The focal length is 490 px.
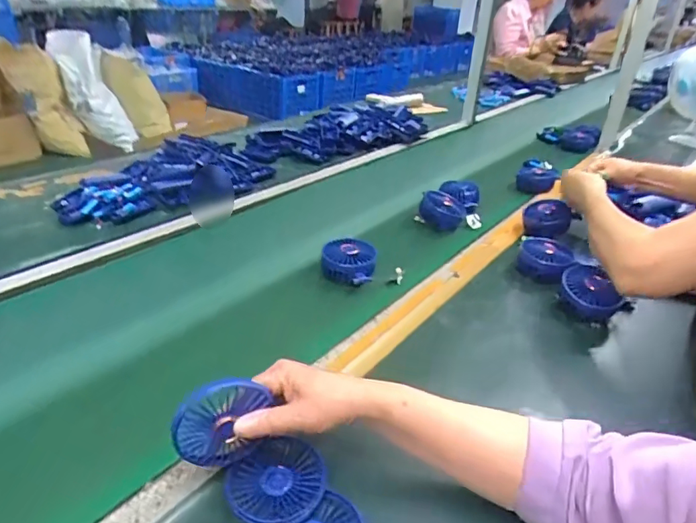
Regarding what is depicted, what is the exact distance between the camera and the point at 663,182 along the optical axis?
0.968m

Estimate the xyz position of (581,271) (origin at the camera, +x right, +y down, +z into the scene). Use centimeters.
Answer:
(35.0, 1.6, 74.1)

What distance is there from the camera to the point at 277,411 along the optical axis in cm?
42.2

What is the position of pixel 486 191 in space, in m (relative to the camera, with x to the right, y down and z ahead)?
(0.288, -0.145, 1.028)

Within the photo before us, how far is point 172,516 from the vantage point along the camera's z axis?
0.413 meters

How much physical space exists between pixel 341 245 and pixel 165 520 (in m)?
0.466

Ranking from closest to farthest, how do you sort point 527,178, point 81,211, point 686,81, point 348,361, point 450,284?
1. point 348,361
2. point 450,284
3. point 81,211
4. point 527,178
5. point 686,81

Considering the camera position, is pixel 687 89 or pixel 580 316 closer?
pixel 580 316

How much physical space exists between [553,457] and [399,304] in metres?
0.316

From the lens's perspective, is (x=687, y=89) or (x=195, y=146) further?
(x=687, y=89)

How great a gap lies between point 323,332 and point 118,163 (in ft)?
2.323

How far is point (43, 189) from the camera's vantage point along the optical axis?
991 millimetres

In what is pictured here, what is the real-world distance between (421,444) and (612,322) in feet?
1.445

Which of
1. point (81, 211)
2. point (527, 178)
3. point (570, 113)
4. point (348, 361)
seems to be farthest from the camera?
point (570, 113)

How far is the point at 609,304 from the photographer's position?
70.5cm

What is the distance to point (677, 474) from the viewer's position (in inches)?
11.74

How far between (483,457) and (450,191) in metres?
0.664

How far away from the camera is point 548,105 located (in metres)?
2.035

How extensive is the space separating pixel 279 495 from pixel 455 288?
0.430 m

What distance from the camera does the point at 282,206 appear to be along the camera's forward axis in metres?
1.063

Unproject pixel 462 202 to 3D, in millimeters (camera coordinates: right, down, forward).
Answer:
(229, -117, 983)

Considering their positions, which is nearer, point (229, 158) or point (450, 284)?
point (450, 284)

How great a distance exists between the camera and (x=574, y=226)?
916 mm
